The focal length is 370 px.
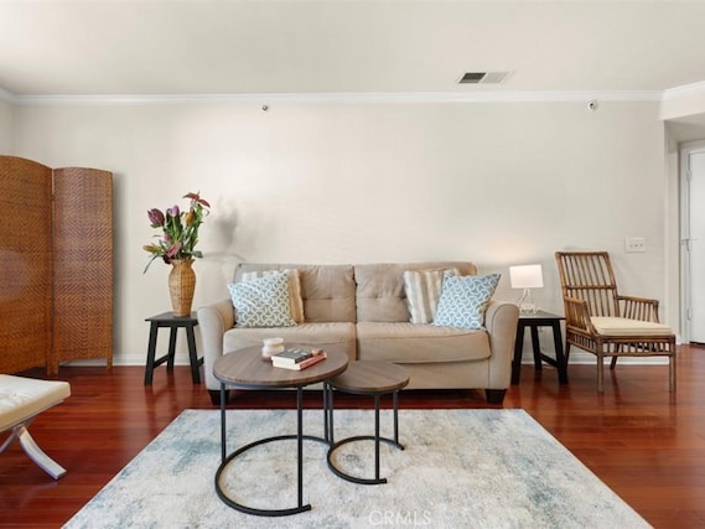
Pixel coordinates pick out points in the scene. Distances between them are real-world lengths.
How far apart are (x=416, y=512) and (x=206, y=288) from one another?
2732 mm

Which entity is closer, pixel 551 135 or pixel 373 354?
pixel 373 354

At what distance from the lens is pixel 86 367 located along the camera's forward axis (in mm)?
3348

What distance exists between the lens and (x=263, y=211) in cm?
348

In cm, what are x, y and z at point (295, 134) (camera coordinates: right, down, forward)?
(-54, -123, 346)

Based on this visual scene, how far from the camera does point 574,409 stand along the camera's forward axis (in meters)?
2.42

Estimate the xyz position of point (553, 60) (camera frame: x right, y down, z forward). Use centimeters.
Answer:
(155, -158, 287)

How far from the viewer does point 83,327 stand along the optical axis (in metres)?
3.20

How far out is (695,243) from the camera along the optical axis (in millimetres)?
4039

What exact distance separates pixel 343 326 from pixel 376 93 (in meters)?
2.17

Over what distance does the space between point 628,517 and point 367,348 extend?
4.94 ft

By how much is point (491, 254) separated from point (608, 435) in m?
1.78

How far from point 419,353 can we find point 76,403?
7.84 ft

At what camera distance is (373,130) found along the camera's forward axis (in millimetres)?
3473

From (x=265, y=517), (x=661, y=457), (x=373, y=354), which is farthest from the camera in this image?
(x=373, y=354)

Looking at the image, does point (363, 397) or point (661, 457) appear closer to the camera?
point (661, 457)

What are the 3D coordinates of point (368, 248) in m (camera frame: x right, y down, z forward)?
(0.15, -0.15, 3.49)

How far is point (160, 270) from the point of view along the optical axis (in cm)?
345

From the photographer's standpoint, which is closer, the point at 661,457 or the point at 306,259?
the point at 661,457

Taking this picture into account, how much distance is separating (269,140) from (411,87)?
139cm

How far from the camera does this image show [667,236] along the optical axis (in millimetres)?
3962

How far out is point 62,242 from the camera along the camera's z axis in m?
3.18

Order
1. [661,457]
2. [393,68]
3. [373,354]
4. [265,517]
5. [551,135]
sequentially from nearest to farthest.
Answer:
[265,517]
[661,457]
[373,354]
[393,68]
[551,135]
